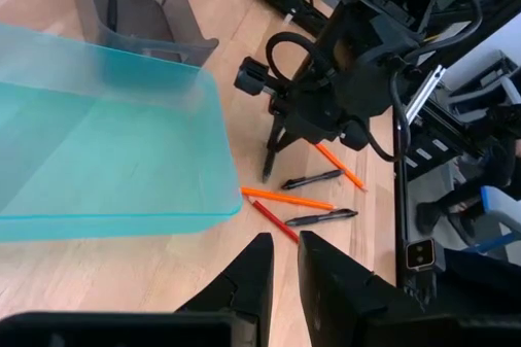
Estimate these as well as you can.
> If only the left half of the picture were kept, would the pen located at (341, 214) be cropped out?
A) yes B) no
A
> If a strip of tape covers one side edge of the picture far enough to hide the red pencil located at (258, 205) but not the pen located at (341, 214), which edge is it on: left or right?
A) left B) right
A
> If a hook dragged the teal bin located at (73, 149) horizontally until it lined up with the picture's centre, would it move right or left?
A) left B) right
B
